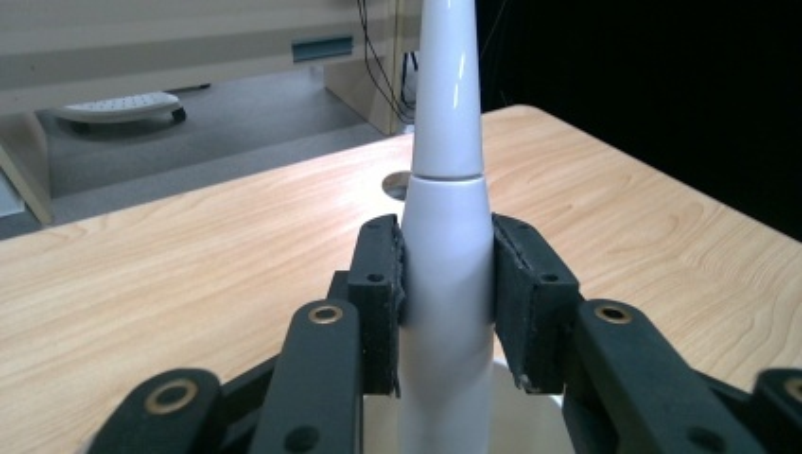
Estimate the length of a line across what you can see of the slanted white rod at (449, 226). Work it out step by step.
True span ~ 2.0 cm
Endpoints: (401, 226), (490, 227)
Apparent span = sqrt((490 - 401)**2 + (227 - 226)**2) = 89 px
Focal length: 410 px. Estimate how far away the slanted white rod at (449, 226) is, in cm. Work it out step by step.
Depth = focal length * true span / apparent span = 410 * 2.0 / 89 = 9.2 cm
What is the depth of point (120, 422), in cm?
5.1
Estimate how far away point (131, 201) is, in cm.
128.4
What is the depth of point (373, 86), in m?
1.639
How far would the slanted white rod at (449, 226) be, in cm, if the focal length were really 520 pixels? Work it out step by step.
Depth = focal length * true span / apparent span = 520 * 2.0 / 89 = 11.7 cm
